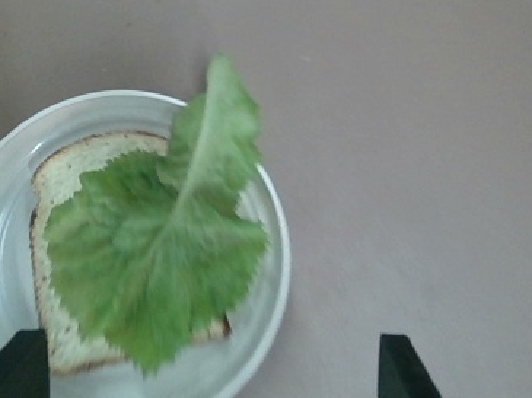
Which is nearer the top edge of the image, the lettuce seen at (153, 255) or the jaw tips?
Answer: The lettuce seen at (153, 255).
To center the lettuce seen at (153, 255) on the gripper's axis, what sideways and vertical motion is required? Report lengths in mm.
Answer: 46 mm left / 24 mm down.
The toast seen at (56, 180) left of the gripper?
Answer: Yep.
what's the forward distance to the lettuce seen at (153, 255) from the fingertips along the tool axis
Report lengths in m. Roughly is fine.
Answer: About 0.16 m.
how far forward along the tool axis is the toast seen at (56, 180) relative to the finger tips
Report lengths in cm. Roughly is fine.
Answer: About 19 cm.
